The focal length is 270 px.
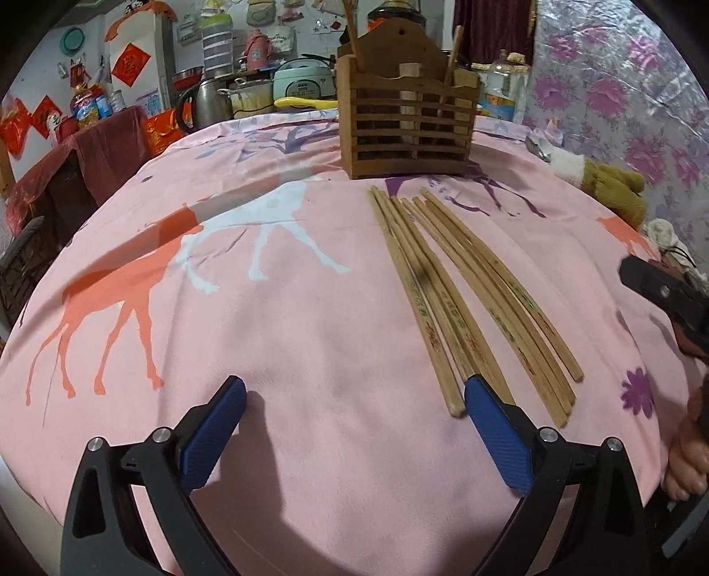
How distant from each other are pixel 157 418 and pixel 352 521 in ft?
0.330

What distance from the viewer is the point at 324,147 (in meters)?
0.334

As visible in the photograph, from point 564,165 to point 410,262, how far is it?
1.212 feet

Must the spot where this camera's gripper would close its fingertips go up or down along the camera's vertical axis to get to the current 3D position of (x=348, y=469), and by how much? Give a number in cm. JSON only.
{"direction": "down", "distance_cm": 3.0}

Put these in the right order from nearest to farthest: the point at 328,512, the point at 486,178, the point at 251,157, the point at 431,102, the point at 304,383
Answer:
1. the point at 328,512
2. the point at 304,383
3. the point at 431,102
4. the point at 486,178
5. the point at 251,157

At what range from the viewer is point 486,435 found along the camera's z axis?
86 millimetres

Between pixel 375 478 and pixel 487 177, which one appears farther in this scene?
pixel 487 177

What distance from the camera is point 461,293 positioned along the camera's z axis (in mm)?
158

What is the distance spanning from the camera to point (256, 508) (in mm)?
78

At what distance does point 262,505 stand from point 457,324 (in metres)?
0.128

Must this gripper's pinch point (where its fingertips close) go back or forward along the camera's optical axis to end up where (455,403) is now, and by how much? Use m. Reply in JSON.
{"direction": "back", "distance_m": 0.020}

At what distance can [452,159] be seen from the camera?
26.8 cm

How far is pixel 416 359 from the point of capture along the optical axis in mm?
128

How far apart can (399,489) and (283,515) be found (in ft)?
0.150

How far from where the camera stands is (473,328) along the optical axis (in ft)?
0.456

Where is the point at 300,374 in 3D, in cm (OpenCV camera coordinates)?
(-2.5, 3.4, 12.1)

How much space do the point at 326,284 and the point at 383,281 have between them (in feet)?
0.113

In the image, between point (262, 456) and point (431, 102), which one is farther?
point (431, 102)

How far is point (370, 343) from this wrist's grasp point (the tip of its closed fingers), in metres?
0.016

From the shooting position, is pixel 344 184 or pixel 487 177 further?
pixel 487 177

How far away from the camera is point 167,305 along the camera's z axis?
0.487ft

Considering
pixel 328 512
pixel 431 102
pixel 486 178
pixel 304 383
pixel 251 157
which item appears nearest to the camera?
pixel 328 512

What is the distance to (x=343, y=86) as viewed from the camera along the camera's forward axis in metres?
0.207

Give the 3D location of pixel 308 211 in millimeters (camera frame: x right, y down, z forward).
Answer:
(-40, -76, 219)

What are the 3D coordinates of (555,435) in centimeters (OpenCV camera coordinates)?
(6.2, 4.2, 6.1)

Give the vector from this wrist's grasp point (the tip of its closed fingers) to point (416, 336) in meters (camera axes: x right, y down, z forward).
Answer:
(0.031, -0.017, 0.006)

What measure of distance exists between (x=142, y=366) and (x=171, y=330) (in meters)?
0.030
